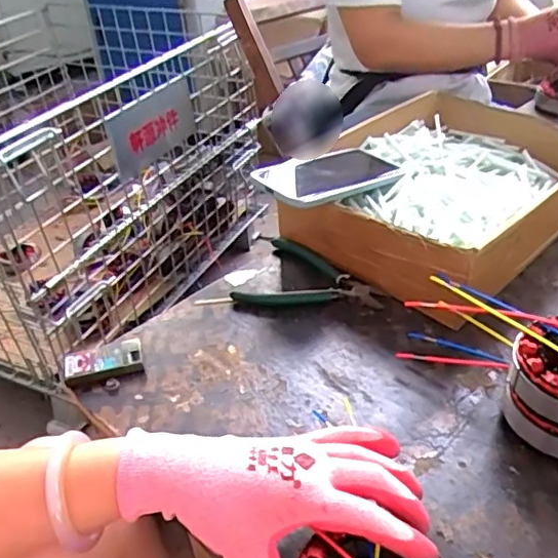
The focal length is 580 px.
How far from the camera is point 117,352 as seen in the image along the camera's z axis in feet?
1.734

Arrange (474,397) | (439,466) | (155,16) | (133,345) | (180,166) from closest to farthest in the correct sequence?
(439,466), (474,397), (133,345), (180,166), (155,16)

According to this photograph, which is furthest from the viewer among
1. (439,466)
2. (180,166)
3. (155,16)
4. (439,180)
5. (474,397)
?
(155,16)

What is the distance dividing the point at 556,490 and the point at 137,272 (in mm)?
1028

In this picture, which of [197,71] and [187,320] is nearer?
[187,320]

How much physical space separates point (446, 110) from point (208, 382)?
1.597 feet

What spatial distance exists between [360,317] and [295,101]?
0.683 meters

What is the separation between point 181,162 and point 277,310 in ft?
2.607

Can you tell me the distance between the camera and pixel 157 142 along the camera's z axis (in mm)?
1173

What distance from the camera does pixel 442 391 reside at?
492 millimetres

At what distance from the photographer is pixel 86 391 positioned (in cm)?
50.8

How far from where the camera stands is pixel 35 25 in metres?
1.741

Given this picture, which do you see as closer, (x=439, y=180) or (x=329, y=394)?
(x=329, y=394)

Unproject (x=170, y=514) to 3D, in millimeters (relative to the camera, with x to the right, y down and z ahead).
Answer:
(-62, 135, 333)

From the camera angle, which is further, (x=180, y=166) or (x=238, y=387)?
(x=180, y=166)

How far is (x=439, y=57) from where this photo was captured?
3.276 ft

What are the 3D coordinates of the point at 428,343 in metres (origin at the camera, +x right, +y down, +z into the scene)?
(0.134, 0.058, 0.521)

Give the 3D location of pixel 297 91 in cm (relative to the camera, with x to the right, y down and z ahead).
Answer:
(3.7, -36.1, 113.8)

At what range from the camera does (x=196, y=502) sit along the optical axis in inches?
12.85

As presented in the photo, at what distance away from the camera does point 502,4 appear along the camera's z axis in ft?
3.530

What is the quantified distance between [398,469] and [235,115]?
121.5cm

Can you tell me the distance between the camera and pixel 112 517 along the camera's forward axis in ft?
1.117

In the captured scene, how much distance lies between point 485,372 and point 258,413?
19.9 cm
